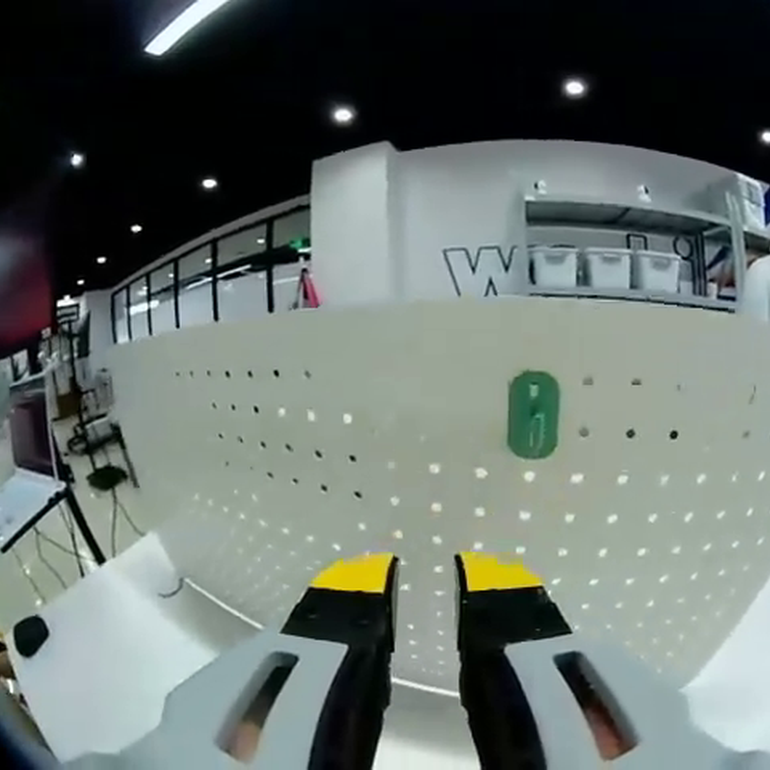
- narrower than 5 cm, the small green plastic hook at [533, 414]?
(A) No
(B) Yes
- B
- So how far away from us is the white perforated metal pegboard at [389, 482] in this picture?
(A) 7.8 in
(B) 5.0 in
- A
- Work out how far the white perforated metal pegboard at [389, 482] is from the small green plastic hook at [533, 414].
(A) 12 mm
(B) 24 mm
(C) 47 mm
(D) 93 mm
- D
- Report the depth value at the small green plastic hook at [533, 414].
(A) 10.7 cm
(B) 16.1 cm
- B
